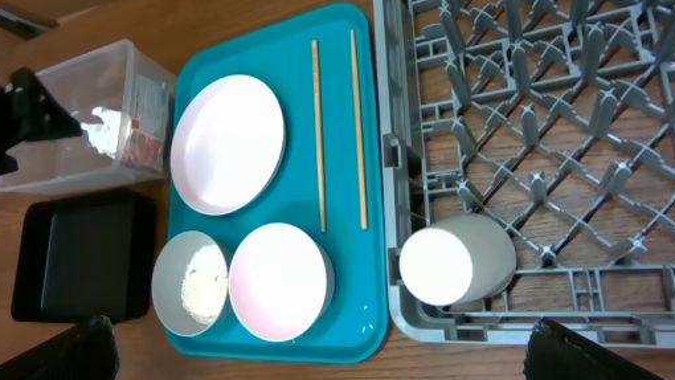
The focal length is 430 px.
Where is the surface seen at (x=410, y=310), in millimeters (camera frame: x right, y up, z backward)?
(56, -93, -335)

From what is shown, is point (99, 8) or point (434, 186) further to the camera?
point (99, 8)

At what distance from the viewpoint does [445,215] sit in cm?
42.0

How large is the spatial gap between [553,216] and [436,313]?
13.4 cm

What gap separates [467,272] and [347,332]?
0.609 ft

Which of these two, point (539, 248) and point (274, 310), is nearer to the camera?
point (539, 248)

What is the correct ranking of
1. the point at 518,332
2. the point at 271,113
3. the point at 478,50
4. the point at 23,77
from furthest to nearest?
1. the point at 271,113
2. the point at 478,50
3. the point at 23,77
4. the point at 518,332

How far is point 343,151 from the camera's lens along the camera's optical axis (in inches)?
19.24

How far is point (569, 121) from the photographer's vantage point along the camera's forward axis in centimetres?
38.7

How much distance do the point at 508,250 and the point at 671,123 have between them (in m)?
0.16

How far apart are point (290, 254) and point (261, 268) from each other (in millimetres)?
38

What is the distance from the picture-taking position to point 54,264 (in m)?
0.69

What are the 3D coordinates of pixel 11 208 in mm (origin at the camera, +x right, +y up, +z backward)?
(-623, -36, -787)

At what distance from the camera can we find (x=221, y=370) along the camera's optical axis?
0.51m

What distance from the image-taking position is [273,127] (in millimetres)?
528

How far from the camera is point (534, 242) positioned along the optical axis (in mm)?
379

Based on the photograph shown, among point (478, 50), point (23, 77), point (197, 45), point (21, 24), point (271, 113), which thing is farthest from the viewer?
point (21, 24)

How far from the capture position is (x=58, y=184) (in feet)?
1.94

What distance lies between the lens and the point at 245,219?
1.742 feet

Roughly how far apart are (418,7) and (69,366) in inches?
18.65

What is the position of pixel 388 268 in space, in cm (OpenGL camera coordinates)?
(3.9, -6.1, -33.8)

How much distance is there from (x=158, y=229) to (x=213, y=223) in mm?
105

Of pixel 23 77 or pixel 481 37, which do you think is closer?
pixel 23 77
